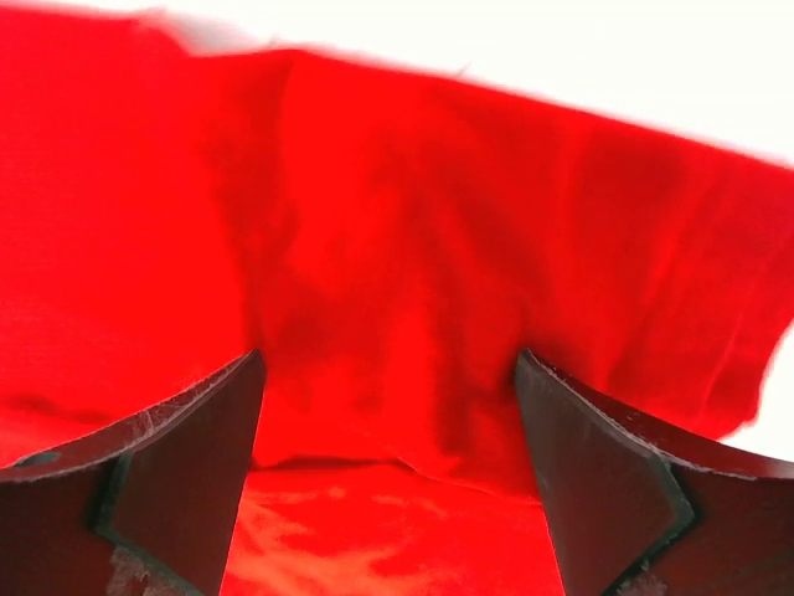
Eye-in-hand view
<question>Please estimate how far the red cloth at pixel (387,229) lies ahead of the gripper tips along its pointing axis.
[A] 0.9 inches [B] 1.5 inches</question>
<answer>A</answer>
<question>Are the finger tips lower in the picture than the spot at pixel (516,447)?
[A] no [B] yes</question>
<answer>A</answer>
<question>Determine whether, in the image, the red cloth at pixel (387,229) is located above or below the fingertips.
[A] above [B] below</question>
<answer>A</answer>
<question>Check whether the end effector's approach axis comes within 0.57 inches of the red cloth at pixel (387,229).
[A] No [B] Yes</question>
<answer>A</answer>
